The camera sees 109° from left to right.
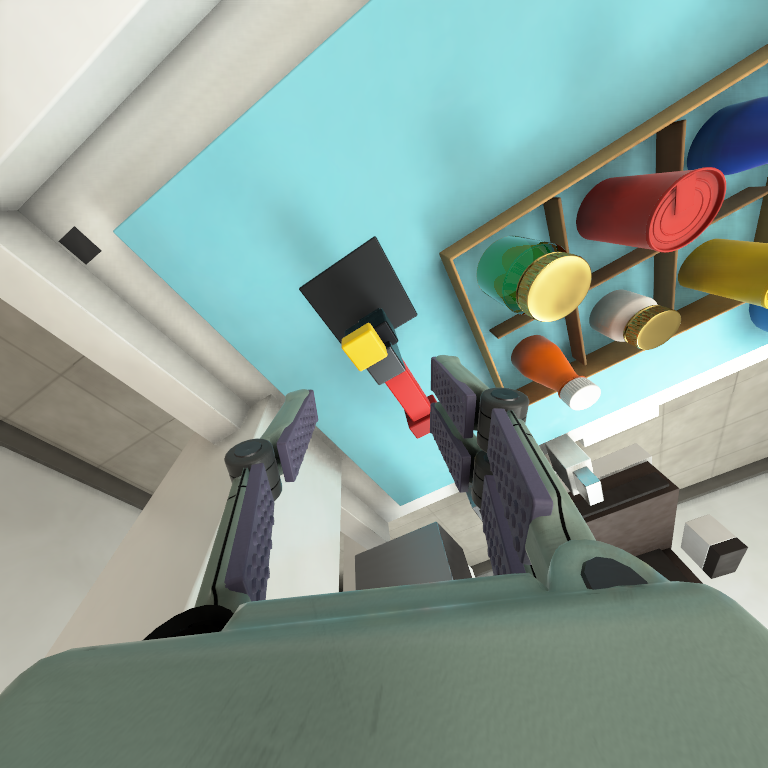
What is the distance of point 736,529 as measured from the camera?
219.5 cm

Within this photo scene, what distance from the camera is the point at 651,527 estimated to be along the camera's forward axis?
1247mm

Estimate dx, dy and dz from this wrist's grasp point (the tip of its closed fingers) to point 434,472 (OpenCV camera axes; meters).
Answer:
(0.098, 0.149, 0.374)

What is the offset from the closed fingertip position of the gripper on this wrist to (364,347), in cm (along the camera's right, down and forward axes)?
(-1.0, -4.2, 7.0)

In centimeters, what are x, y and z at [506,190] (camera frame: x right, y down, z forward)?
(12.2, -19.2, 27.0)

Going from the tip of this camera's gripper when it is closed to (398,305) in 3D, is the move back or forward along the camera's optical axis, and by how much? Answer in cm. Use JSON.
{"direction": "forward", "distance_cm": 19.1}

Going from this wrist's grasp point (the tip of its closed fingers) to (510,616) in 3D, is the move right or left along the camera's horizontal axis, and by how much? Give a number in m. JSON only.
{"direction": "right", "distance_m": 0.019}

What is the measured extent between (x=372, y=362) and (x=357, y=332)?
2.5 centimetres

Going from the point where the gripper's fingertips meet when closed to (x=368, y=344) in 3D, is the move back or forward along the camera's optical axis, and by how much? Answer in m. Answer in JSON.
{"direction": "forward", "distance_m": 0.069}

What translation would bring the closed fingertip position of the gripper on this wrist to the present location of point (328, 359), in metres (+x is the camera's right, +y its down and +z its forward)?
(-0.067, -0.047, 0.222)

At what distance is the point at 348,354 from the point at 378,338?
1.00 inches

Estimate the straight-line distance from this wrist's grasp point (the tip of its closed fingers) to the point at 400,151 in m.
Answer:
0.253

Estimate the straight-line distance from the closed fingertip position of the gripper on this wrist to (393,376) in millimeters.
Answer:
122

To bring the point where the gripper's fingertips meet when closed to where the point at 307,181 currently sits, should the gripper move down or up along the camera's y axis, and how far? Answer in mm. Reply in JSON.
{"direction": "up", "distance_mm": 200}

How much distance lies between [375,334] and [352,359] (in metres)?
0.025

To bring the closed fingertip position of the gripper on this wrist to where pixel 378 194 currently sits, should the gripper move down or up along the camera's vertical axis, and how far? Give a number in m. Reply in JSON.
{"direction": "up", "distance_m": 0.196}

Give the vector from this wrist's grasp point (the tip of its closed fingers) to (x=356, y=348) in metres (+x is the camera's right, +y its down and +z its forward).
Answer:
(-0.016, -0.041, 0.069)

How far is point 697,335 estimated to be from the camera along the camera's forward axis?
39.6cm

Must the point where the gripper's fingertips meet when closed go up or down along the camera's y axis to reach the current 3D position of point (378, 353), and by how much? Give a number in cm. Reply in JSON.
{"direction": "up", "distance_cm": 3.8}

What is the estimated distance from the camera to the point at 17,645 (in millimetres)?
1117
